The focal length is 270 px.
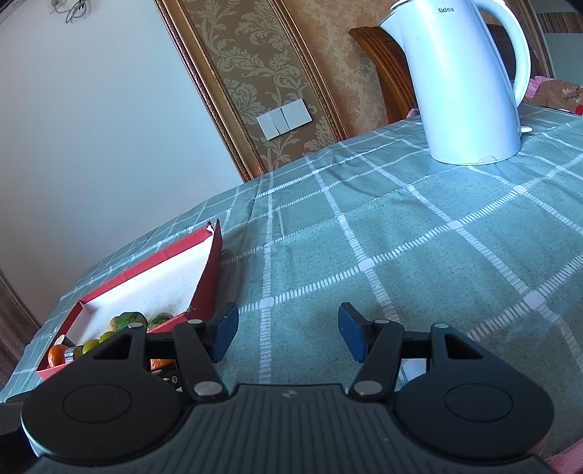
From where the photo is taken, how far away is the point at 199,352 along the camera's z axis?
0.07m

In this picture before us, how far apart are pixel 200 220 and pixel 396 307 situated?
47.0cm

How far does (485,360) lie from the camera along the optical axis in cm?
5.8

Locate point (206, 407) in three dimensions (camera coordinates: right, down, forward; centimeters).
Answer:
(-1.8, 3.5, 4.9)

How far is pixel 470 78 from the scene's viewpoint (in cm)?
21.8

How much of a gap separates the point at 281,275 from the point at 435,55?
1.010ft

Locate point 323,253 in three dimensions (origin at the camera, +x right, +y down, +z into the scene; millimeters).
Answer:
(32, 10, 254)

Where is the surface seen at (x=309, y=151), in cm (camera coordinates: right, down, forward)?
(7.0, -31.1, 89.3)

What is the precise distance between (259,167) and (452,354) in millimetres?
844

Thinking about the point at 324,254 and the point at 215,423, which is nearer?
the point at 215,423

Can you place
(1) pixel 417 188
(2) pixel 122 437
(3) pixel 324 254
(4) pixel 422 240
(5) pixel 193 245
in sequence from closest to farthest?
(2) pixel 122 437 < (4) pixel 422 240 < (3) pixel 324 254 < (1) pixel 417 188 < (5) pixel 193 245

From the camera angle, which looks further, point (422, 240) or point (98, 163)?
point (98, 163)

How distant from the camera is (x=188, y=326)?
90 mm

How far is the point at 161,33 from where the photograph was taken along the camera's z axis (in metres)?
0.63

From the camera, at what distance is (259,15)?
0.68m

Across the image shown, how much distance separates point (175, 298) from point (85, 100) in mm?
894

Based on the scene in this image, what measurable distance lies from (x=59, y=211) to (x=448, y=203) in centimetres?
116.3

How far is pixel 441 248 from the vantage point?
187 millimetres

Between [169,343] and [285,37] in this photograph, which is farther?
[285,37]

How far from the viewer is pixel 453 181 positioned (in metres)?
0.26

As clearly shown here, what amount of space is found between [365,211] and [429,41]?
0.23 meters

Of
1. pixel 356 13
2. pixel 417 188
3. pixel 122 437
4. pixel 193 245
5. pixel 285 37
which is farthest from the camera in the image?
pixel 356 13

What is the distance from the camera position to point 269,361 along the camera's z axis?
0.17m
